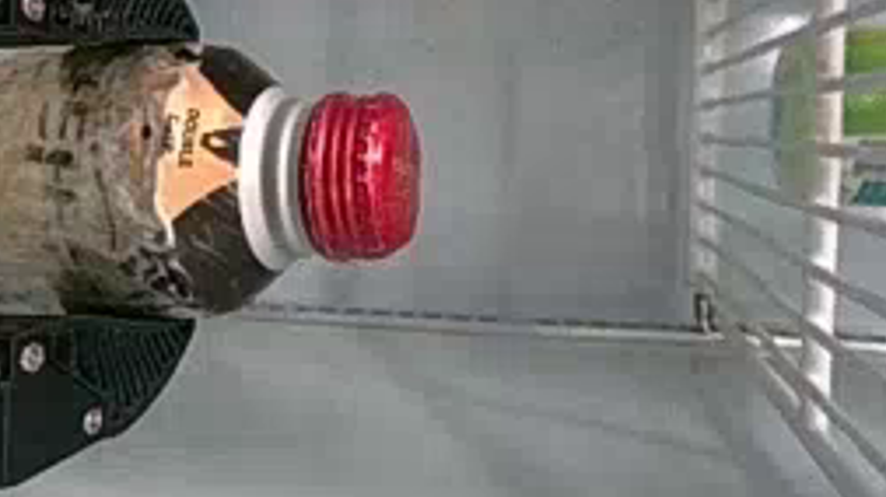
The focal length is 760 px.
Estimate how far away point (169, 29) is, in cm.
17.6
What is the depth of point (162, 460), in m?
0.23
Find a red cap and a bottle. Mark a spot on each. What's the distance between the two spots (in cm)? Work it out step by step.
Red cap: pixel (358, 159), depth ≈ 16.7 cm
Bottle: pixel (92, 180), depth ≈ 16.3 cm
Difference across the image ≈ 5.7 cm
Depth difference = 16.7 − 16.3 = 0.4 cm
Straight-line distance = √(difference across the image² + depth difference²) = √(5.7² + 0.4²) = 5.7 cm
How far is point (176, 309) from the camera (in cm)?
17.6
